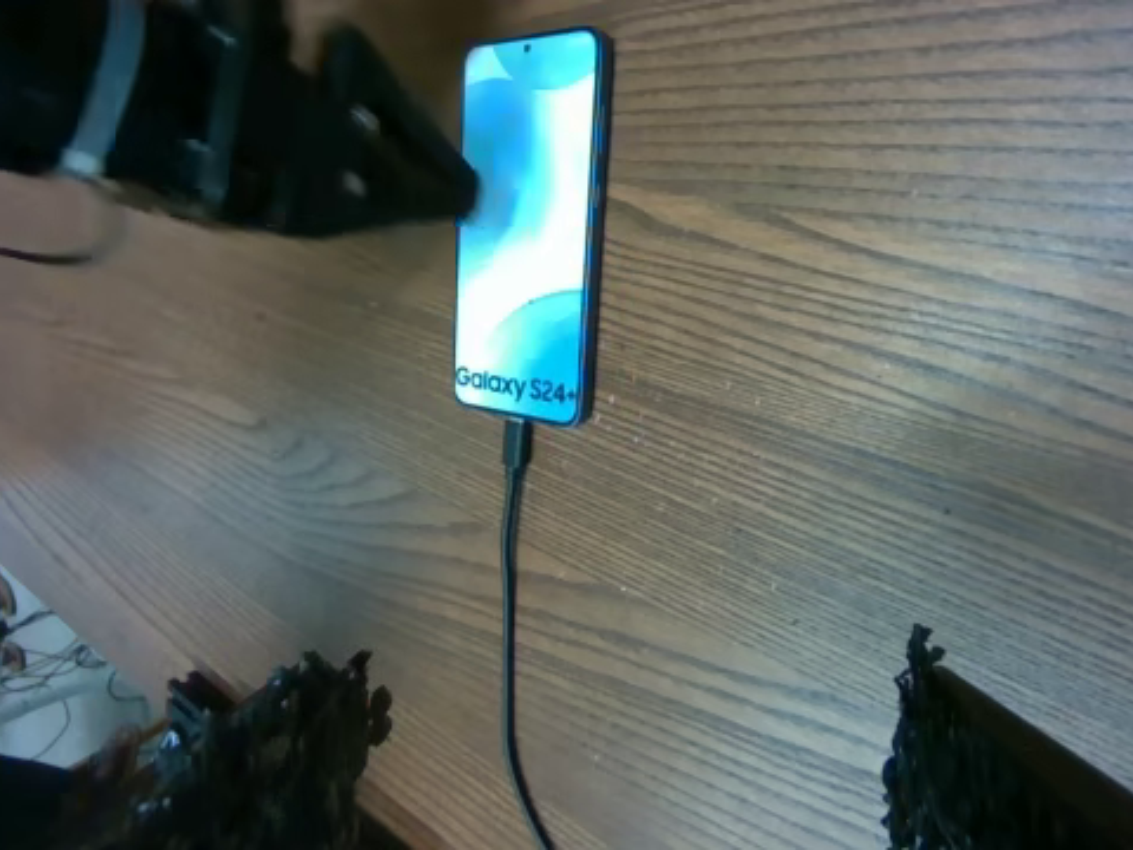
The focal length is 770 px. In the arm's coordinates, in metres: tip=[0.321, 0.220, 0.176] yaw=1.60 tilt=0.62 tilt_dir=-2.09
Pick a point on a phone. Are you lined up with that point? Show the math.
Phone: pixel (541, 74)
Going straight down, the gripper lands at: (932, 468)
Gap right in the image: about -0.155 m
Gap up in the image: about 0.147 m
Image right, in the arm's axes = (cos(yaw), sin(yaw)) = (cos(1.60), sin(1.60)) = (-0.029, 1.000)
Image up, in the arm's axes = (-sin(yaw), cos(yaw)) = (-1.000, -0.029)
Move = gap right * image right + gap up * image up = -0.155 * (-0.029, 1.000) + 0.147 * (-1.000, -0.029) = (-0.143, -0.159) m
Target = tip + move = (0.321, 0.220) + (-0.143, -0.159) = (0.178, 0.061) m
Length of the move = sqrt((-0.143)^2 + (-0.159)^2) = 0.214 m
Lined up (within 0.02 m)? 0.214 >= 0.02, so no
